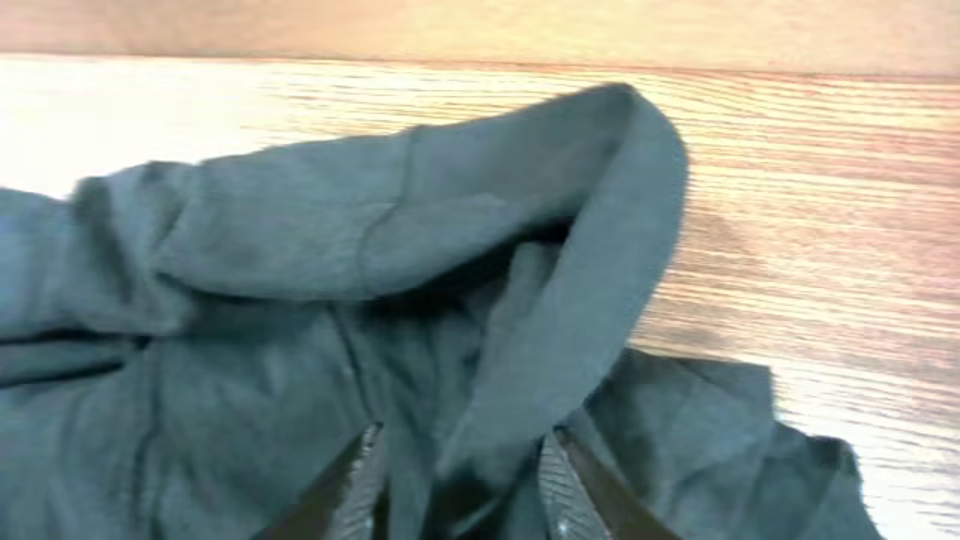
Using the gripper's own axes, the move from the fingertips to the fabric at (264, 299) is six centimetres left, zero centimetres up and six centimetres forward.
